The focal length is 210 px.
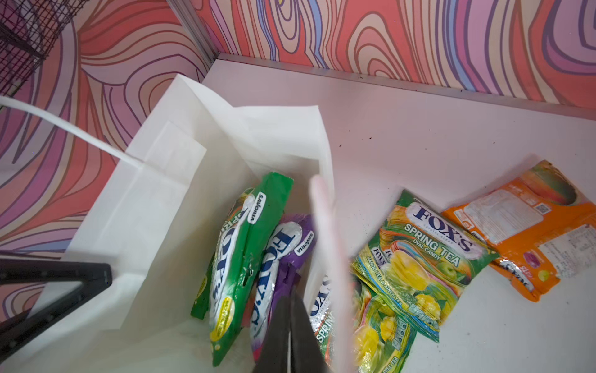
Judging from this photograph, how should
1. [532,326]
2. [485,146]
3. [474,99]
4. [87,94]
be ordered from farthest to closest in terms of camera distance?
[87,94], [474,99], [485,146], [532,326]

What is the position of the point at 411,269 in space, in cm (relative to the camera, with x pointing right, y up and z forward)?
(17.1, -10.7, 28.4)

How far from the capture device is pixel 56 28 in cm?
35.7

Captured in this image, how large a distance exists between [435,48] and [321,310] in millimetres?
455

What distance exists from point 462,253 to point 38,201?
0.729 m

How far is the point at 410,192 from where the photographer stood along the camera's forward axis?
13.74 inches

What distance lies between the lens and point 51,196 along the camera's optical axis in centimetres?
42.3

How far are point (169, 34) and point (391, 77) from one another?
1.774ft

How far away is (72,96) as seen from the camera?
404 mm

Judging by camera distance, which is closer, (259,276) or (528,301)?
(259,276)

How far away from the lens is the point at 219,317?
6.27 inches

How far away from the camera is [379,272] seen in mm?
297

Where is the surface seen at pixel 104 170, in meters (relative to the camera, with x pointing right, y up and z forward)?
(-0.425, 0.034, 0.489)

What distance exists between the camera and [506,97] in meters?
0.379

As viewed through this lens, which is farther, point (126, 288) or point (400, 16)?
point (400, 16)

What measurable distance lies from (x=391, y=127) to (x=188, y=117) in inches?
14.30

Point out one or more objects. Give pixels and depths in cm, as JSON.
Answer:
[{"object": "orange packet", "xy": [523, 226], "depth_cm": 27.2}]

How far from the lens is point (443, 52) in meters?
0.371
